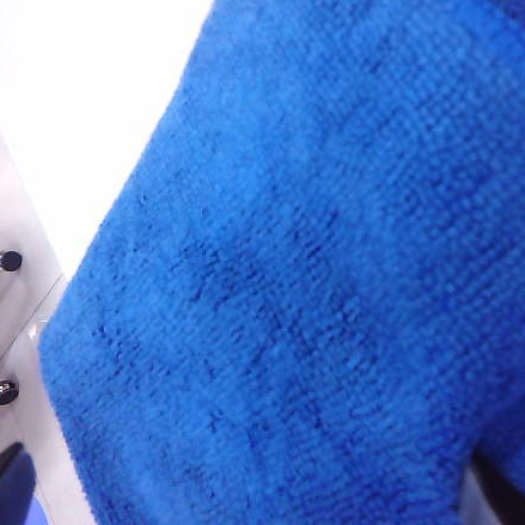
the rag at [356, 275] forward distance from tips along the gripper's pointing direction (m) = 0.024
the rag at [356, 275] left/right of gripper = right
